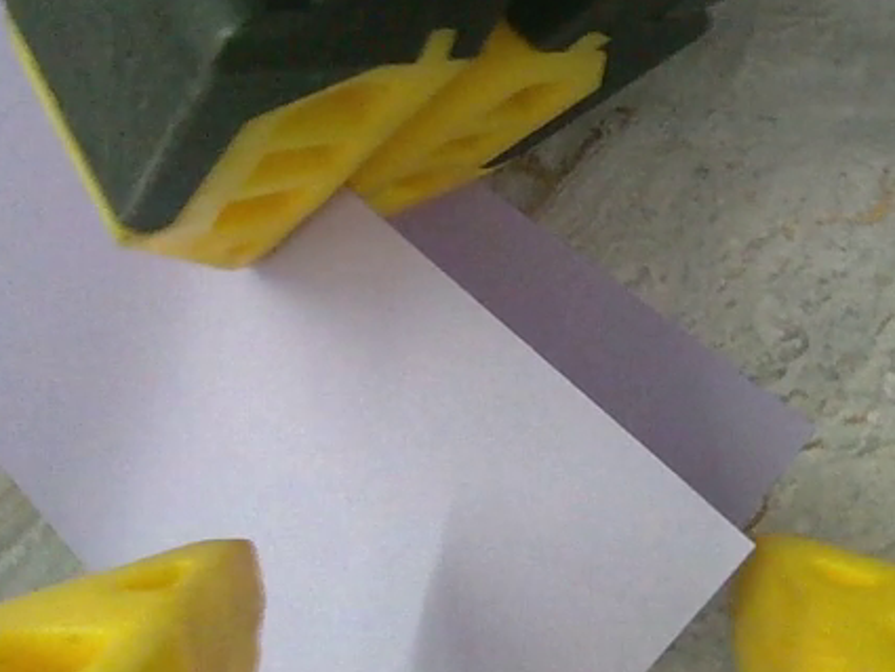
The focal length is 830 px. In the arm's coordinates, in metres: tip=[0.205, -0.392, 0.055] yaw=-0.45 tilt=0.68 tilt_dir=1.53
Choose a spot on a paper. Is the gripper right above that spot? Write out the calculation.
Paper: pixel (719, 430)
Going straight down, the gripper lands at: (563, 539)
Gap right in the picture ≈ 0.023 m
Gap up in the picture ≈ 0.016 m
Picture right, in the arm's axes = (cos(yaw), sin(yaw)) = (cos(-0.45), sin(-0.45)) = (0.900, -0.435)
Picture up, in the arm's axes = (-sin(yaw), cos(yaw)) = (0.435, 0.900)
Move = gap right × picture right + gap up × picture up = 0.023 × (0.900, -0.435) + 0.016 × (0.435, 0.900) = (0.028, 0.004) m
New position = tip + move = (0.205, -0.392) + (0.028, 0.004) = (0.233, -0.388) m
Distance to move = √(0.028² + 0.004²) = 0.028 m
Lined up (within 0.02 m)? 0.028 ≥ 0.02, so no
